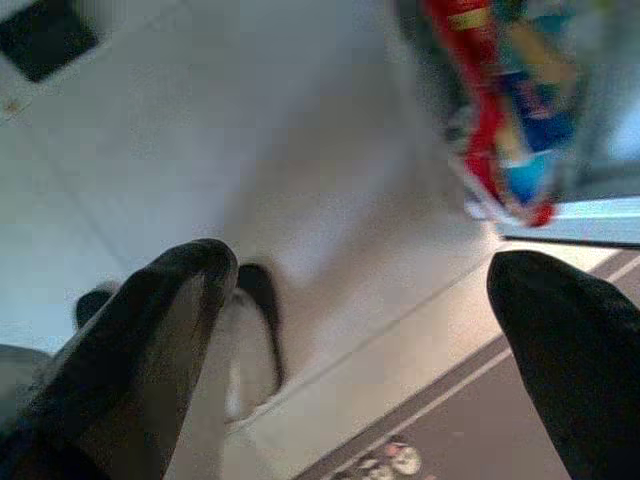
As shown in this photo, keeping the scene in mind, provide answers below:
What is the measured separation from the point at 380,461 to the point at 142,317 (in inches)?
26.80

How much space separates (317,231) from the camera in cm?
62.1

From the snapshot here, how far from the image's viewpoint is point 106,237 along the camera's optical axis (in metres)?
0.612

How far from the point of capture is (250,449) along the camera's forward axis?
0.647 m

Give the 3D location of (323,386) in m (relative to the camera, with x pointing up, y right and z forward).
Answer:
(-0.245, 0.011, 0.643)

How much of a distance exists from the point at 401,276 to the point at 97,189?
480 millimetres

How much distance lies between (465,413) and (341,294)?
273 mm

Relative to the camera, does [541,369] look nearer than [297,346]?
Yes

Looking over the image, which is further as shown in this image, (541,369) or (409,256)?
(409,256)

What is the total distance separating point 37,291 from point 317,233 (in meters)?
0.438

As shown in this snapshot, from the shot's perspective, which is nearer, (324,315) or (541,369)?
(541,369)

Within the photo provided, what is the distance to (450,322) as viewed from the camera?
0.636 m

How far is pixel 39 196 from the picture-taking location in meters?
0.605

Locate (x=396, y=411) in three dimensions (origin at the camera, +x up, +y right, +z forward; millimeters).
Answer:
(-287, 129, 645)

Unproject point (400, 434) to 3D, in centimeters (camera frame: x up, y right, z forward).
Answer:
(-32.2, 13.5, 64.1)

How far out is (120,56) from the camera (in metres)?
0.591

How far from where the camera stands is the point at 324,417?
0.647 meters

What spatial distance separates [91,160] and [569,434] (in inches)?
26.24

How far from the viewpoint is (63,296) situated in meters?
0.619

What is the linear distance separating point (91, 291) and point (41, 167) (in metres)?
0.198

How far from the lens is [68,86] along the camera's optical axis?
58.9cm
